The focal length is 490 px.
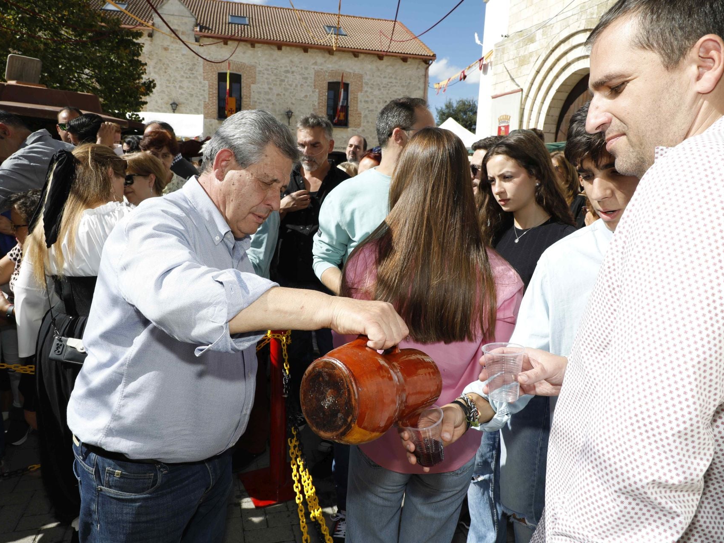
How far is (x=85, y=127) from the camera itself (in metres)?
5.03

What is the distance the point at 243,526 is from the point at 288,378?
123cm

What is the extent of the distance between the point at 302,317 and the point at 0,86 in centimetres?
947

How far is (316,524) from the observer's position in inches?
83.1

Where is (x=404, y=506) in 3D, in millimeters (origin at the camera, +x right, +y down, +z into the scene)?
(183, 1008, 2113)

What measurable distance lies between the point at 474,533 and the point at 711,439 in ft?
7.55

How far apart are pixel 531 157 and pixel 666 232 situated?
2.74 metres

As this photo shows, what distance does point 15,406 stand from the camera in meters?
4.44

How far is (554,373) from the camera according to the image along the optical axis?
63.2 inches

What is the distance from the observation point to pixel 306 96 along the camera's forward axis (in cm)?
2376

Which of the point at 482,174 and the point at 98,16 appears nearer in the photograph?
the point at 482,174

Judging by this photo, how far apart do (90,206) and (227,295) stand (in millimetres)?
2118

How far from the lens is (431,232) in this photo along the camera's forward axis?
79.5 inches

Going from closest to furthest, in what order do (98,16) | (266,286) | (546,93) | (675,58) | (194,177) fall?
(675,58), (266,286), (194,177), (546,93), (98,16)

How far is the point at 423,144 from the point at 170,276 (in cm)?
127

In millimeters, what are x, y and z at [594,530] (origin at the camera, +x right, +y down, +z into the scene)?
(386, 430, 822)

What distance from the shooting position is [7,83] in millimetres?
7988

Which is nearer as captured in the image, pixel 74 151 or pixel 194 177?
pixel 194 177

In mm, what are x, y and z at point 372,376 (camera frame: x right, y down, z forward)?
(26, 270, 1268)

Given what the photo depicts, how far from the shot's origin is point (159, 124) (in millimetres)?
5971

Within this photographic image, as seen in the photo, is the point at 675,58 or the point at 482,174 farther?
the point at 482,174

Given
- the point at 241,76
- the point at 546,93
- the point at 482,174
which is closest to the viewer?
the point at 482,174

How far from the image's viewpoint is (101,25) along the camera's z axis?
13606 millimetres
